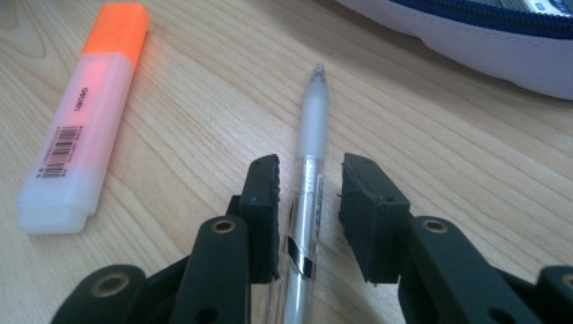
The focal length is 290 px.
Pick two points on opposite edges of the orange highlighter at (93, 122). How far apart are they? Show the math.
Real size ≈ 2.5 cm
Endpoints: (59, 108), (116, 132)
Apparent size = √((116 - 59)² + (132 - 108)²) = 62 px
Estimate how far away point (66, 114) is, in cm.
12.0
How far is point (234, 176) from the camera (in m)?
0.12
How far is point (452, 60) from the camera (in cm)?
14.8
